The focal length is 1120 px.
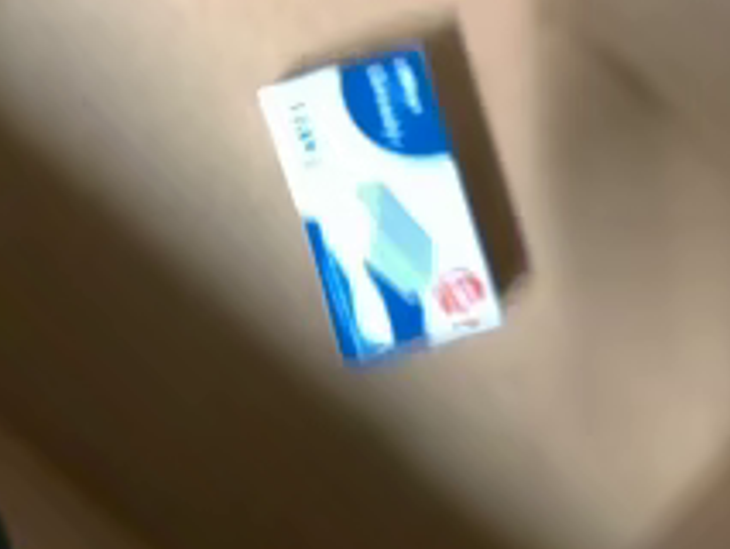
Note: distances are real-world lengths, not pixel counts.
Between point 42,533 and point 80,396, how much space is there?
1.06 inches

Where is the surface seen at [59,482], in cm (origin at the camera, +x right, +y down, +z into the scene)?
(-5.8, 3.9, 22.7)

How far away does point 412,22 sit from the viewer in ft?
0.690

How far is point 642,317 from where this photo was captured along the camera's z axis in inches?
8.50

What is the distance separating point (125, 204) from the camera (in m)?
0.219

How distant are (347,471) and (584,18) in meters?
0.099

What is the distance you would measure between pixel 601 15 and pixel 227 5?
72mm

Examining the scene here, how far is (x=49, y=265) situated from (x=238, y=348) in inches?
1.53

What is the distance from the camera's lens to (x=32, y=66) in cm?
21.6

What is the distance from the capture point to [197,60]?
0.214 metres

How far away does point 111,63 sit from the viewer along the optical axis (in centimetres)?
21.5

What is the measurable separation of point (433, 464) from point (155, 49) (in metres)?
0.096

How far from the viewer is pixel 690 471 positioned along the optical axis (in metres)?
0.220

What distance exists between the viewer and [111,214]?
0.220 metres

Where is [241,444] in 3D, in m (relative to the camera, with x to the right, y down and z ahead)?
(-0.023, 0.032, 0.225)

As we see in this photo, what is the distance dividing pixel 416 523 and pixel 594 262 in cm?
6.2

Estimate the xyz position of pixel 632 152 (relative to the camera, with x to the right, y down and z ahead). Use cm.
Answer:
(5.2, -2.4, 21.1)

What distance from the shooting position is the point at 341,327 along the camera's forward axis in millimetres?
209
